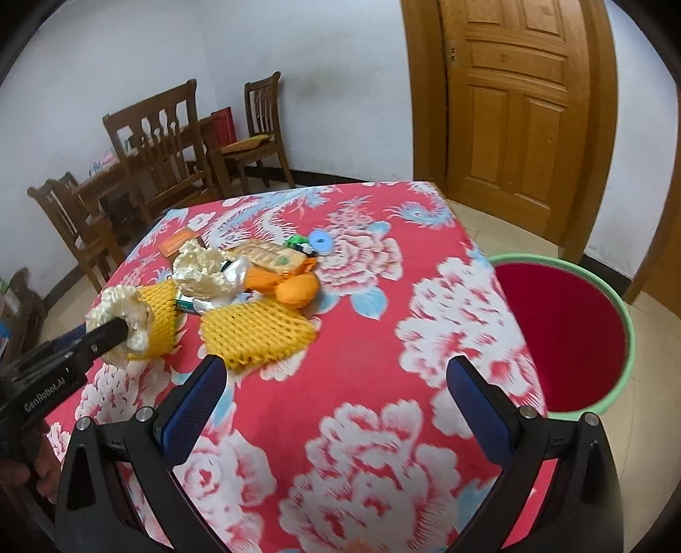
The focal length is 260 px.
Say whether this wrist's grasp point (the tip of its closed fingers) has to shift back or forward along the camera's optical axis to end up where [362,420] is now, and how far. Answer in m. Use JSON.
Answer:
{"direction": "forward", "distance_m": 0.028}

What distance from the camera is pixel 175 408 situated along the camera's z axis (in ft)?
0.222

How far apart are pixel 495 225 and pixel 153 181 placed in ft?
5.596

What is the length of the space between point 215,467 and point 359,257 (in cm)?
24.3

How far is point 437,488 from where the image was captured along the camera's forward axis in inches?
4.44

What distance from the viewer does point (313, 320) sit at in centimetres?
22.6

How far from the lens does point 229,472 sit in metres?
0.132

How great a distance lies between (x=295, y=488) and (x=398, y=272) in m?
0.212

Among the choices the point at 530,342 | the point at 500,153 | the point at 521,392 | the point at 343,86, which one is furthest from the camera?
the point at 343,86

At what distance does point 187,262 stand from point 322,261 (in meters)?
0.144

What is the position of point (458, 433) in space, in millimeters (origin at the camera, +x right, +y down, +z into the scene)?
(78, 99, 138)

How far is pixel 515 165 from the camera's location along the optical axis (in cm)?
105.3

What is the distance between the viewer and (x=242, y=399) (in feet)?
0.575

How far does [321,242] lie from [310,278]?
0.330 ft

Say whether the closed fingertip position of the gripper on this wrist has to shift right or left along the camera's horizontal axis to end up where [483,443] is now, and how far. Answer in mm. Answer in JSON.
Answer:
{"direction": "right", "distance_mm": 50}

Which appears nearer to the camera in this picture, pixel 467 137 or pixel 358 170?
pixel 467 137

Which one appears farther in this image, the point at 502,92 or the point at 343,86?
the point at 343,86

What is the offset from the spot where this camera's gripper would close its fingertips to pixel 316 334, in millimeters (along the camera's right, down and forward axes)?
(-19, 6, 81)

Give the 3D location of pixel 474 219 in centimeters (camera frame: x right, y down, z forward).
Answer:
(76.9, -35.6, 131.2)

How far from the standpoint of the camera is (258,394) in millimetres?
178

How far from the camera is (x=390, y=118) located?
45.91 inches

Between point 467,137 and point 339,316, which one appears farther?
point 467,137

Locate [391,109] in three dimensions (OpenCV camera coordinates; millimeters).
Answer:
(277, -897, 1124)

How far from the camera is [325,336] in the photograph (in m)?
0.212

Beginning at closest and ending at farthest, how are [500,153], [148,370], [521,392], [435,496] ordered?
[435,496] → [521,392] → [148,370] → [500,153]

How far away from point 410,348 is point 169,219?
20.94 inches

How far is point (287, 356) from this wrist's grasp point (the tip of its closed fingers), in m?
0.086
